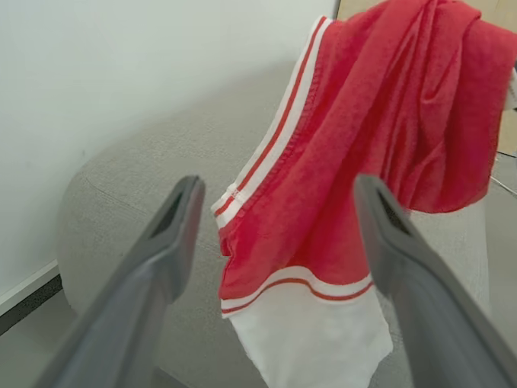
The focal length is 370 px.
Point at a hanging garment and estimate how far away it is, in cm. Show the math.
Pixel: (390, 117)
Opposite edges: (256, 366), (461, 1)
Apparent size = sqrt((461 - 256)**2 + (366 - 1)**2) = 419 px
True size ~ 27.6 cm
Distance from the camera = focal length * true size / apparent size = 370 * 27.6 / 419 = 24.4 cm
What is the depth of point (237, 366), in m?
0.415
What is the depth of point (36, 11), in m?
0.501
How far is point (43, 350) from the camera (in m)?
0.604
